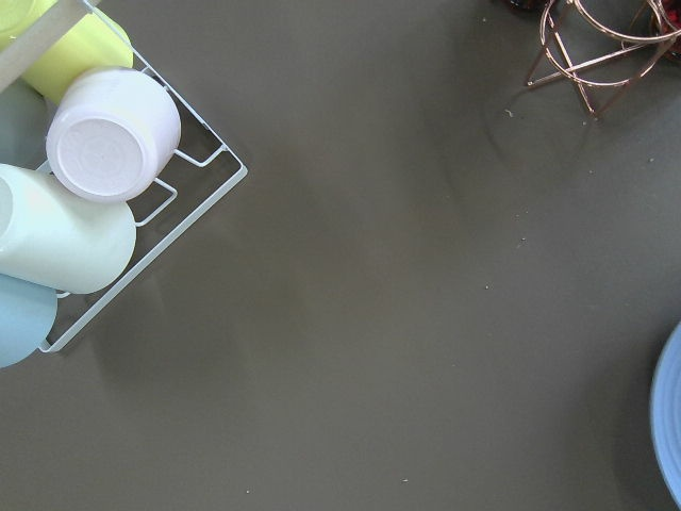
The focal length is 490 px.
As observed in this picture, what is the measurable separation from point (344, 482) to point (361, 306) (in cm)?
13.7

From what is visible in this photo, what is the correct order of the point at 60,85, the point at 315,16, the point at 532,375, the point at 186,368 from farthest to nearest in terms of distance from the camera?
the point at 315,16, the point at 186,368, the point at 532,375, the point at 60,85

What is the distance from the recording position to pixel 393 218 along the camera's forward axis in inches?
16.06

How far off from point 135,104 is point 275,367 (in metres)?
0.22

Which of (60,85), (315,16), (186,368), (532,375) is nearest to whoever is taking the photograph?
(60,85)

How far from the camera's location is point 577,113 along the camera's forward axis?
40.6cm

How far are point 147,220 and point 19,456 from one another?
0.730ft

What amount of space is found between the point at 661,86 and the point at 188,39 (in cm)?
40.5

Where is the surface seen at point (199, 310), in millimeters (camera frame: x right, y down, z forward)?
(-118, 43, 413)

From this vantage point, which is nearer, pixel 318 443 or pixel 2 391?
pixel 318 443

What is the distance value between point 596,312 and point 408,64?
10.02 inches

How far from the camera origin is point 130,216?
0.33m

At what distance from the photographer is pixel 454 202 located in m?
0.41

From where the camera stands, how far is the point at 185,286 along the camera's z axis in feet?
1.37

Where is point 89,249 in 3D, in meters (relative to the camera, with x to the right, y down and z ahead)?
(-0.154, -0.005, 0.304)

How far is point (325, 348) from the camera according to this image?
0.40 meters

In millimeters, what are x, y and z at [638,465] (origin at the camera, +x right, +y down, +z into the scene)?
(222, 155, 367)

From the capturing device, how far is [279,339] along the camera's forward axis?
1.324 feet

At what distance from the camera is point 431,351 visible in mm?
391

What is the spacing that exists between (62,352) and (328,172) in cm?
27.2

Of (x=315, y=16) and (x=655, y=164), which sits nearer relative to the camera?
(x=655, y=164)

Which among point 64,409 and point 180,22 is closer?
point 64,409

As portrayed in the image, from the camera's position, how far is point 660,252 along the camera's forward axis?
1.264ft
